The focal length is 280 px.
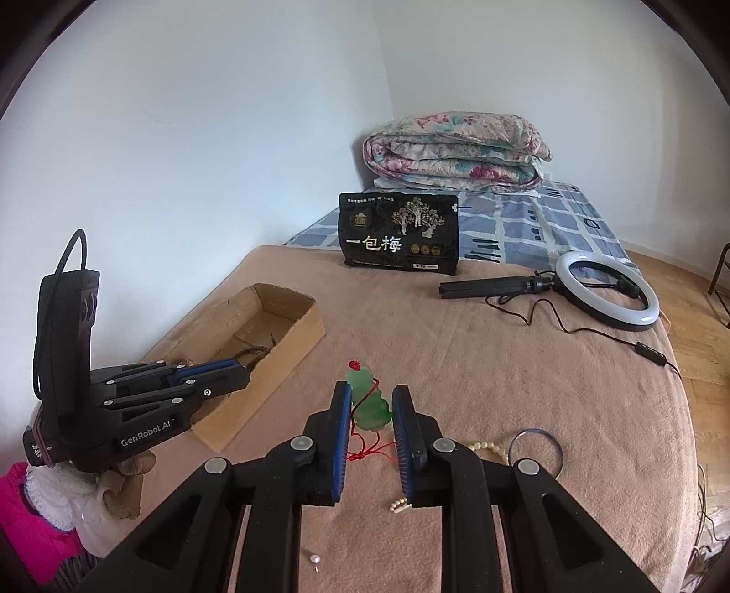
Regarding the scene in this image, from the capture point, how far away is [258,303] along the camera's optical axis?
19.72 inches

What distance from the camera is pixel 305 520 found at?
0.224 m

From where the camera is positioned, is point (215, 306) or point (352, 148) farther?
point (352, 148)

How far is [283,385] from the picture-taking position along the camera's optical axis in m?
0.371

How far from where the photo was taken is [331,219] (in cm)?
91.9

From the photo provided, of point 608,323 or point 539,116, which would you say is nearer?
point 608,323

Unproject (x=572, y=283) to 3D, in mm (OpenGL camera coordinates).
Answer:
(366, 60, -400)

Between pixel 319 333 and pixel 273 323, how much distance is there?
10.7 cm

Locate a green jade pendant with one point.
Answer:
(372, 405)

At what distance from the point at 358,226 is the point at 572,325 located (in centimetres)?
43.5

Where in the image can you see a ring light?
(607, 292)

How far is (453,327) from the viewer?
41.0cm

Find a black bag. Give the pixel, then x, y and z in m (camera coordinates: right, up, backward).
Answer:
[398,235], at (0.060, 0.157, -0.520)

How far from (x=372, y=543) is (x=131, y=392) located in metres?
0.244

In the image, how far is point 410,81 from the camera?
1.110 meters

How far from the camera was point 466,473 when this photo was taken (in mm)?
62

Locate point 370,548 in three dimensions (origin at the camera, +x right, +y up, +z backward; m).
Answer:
(0.003, -0.217, -0.196)

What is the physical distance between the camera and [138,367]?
0.166m

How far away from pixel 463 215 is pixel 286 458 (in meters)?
0.867

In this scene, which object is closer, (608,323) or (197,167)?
(608,323)
